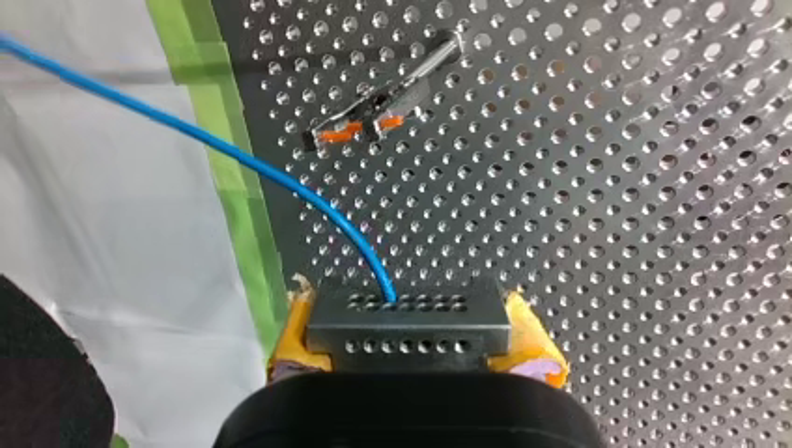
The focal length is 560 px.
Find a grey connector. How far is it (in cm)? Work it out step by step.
Location: (408, 314)
Endpoints: (307, 324), (509, 324)
Size in the image = 509 − 307 = 202 px
Real size ≈ 4.0 cm
Distance from the camera = focal length × real size / size in the image = 560 × 4.0 / 202 = 11.1 cm
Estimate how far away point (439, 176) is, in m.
0.379
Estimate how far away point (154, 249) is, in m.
0.511
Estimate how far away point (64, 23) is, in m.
0.413
